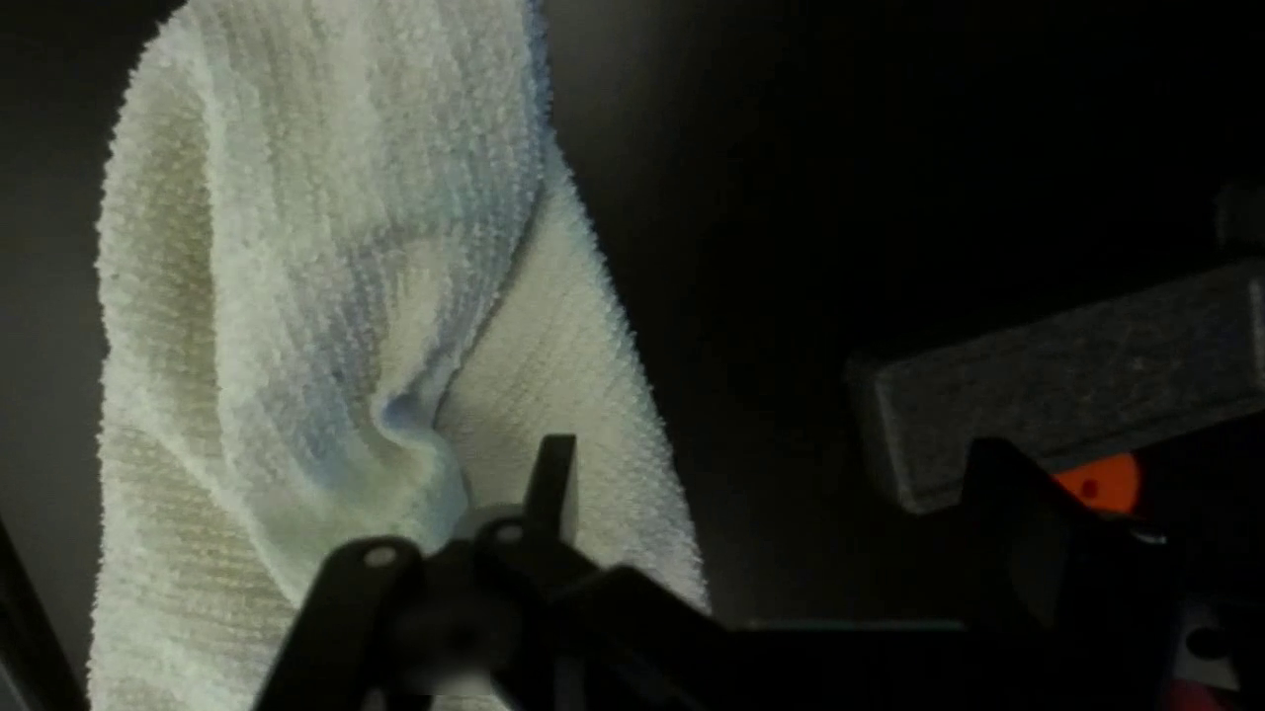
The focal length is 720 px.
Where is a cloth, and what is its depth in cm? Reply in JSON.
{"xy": [345, 297], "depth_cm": 17.8}
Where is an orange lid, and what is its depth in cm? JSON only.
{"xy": [1101, 481], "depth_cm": 24.4}
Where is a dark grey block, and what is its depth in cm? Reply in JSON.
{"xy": [1066, 381], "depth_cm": 21.7}
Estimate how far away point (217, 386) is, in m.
0.187
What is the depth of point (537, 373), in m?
0.215
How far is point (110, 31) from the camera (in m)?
0.195
